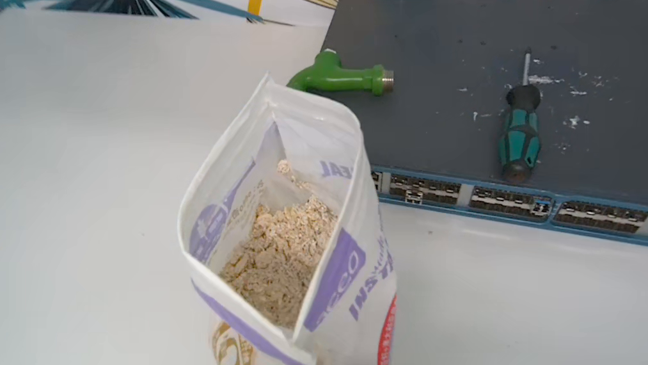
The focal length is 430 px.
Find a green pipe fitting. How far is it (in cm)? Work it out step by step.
Location: (324, 75)
Opposite edges: (303, 69), (393, 75)
Size in the image = √((393 - 303)² + (75 - 69)²) = 90 px
Real size ≈ 8.9 cm
Depth = focal length · real size / size in the image = 430 · 8.9 / 90 = 42.5 cm
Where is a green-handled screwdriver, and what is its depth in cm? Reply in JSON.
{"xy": [520, 137], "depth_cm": 33.7}
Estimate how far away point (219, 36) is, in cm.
62.0
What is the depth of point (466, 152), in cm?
37.2
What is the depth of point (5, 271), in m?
0.40
